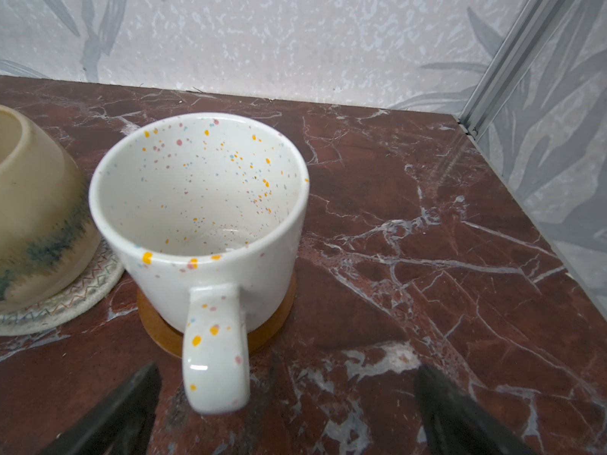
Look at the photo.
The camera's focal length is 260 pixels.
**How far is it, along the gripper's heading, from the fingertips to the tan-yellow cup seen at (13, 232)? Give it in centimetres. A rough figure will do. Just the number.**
5

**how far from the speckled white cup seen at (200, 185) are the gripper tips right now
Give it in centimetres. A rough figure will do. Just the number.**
11

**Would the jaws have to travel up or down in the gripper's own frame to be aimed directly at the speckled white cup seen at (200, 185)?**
up

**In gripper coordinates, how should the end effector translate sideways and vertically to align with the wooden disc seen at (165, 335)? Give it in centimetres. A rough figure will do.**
left: 7 / down: 4

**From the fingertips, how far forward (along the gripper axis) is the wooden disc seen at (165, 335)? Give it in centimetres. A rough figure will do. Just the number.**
5

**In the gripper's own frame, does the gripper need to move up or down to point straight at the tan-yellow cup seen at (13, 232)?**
up

